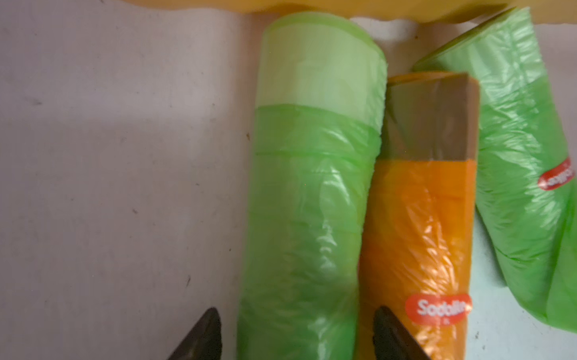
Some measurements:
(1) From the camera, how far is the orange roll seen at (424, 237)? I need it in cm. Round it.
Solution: The camera is 9cm from the orange roll seen at (424, 237).
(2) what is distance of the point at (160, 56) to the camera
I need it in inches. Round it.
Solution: It's about 4in away.
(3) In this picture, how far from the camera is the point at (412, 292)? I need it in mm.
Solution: It's roughly 93mm from the lens.
